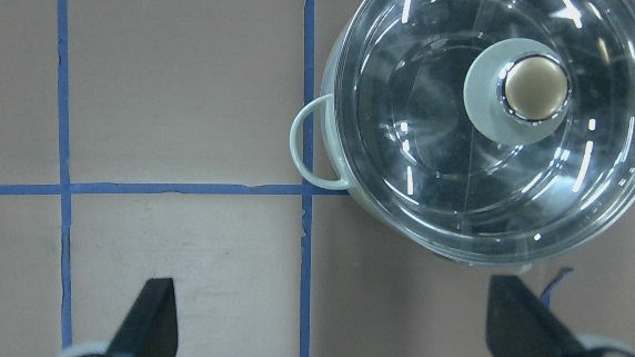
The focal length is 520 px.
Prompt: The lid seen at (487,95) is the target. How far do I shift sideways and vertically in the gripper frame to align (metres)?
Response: It's 0.107 m to the right and 0.046 m up.

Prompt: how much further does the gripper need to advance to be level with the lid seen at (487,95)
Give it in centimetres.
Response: 18.4 cm in the pointing direction.

